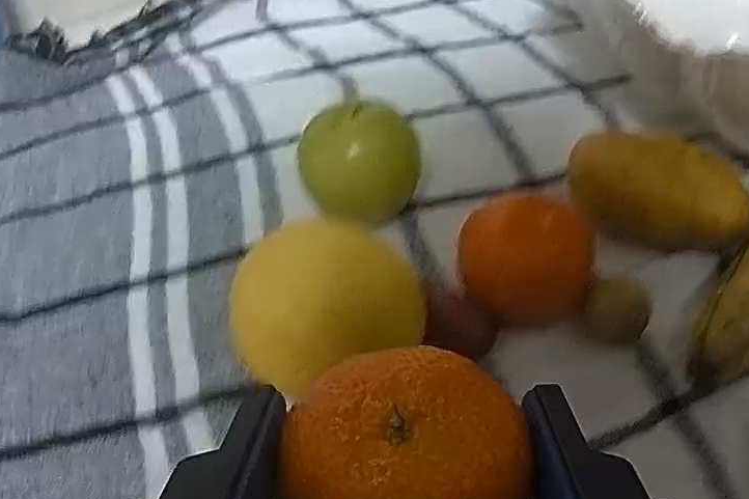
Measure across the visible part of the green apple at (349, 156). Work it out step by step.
Actual size ≈ 4.6 cm
Opposite edges: (298, 144), (419, 174)
Size in pixels = √((419 − 298)² + (174 − 144)²) = 125 px
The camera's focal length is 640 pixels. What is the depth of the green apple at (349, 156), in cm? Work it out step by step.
Depth = focal length × actual size / size in pixels = 640 × 4.6 / 125 = 23.6 cm
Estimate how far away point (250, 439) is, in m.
0.095
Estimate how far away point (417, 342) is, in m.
0.180
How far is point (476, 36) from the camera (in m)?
0.357
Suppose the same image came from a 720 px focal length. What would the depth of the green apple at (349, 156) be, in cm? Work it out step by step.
Depth = focal length × actual size / size in pixels = 720 × 4.6 / 125 = 26.5 cm
